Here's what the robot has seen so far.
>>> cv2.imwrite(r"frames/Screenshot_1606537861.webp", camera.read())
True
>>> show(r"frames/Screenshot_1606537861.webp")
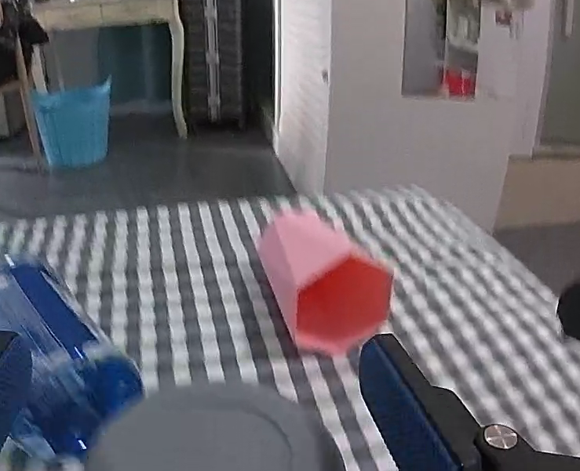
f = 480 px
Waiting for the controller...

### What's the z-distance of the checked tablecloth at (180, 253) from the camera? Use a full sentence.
The distance from the camera to the checked tablecloth at (180, 253) is 37.4 cm.

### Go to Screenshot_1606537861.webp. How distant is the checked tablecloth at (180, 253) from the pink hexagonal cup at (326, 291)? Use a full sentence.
The 3D distance between the pink hexagonal cup at (326, 291) and the checked tablecloth at (180, 253) comes to 15.2 cm.

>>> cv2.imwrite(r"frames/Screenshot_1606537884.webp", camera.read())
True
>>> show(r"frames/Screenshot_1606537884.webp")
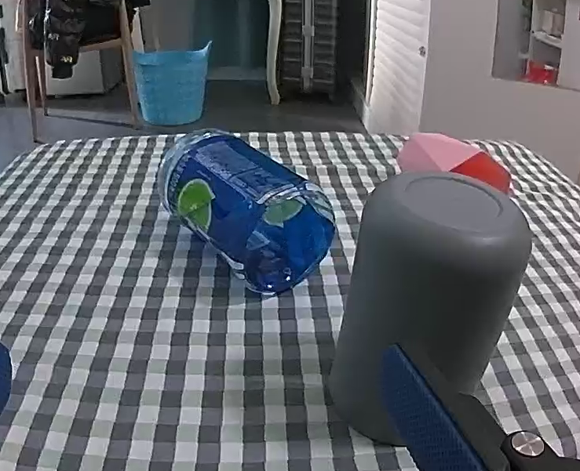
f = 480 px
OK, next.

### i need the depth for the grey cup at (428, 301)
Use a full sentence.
Measured from the camera, the grey cup at (428, 301) is 16.0 cm away.

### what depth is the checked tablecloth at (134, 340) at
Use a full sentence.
The checked tablecloth at (134, 340) is at a depth of 23.7 cm.

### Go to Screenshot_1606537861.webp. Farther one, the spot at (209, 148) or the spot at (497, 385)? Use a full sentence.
Measured from the camera, the farther of the spot at (209, 148) and the spot at (497, 385) is the spot at (209, 148).

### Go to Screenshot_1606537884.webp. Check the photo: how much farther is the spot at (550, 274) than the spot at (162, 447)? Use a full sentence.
Compared with the spot at (162, 447), the spot at (550, 274) is farther from the lens by 13.1 cm.

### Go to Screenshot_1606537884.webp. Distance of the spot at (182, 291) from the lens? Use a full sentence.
The spot at (182, 291) lies at roughly 27.7 cm from the camera.

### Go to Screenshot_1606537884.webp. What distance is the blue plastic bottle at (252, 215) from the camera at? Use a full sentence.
The blue plastic bottle at (252, 215) sits 24.9 cm from the camera.

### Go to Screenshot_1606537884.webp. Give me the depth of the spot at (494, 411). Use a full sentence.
From where the picture was taken, the spot at (494, 411) is about 21.1 cm away.

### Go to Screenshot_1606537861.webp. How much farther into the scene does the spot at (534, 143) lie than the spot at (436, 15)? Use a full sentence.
The spot at (534, 143) is more remote from the camera than the spot at (436, 15) by 28.2 cm.

